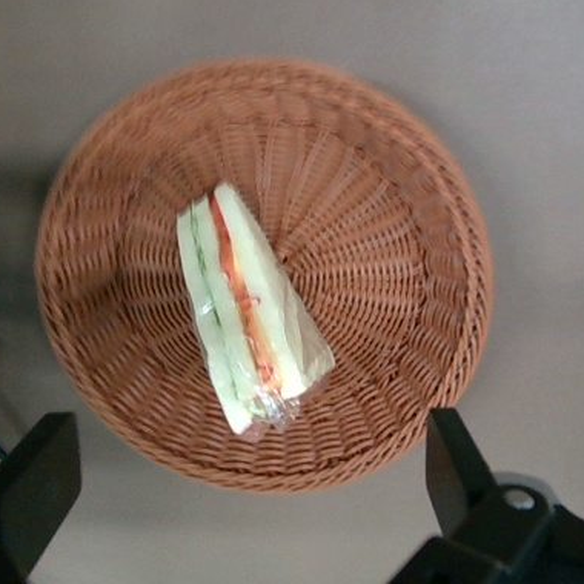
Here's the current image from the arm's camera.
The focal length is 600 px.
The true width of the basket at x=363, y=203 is 29.1 cm.
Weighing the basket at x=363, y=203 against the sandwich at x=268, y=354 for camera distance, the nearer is the sandwich.
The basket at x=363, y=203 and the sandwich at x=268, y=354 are 13.0 cm apart.
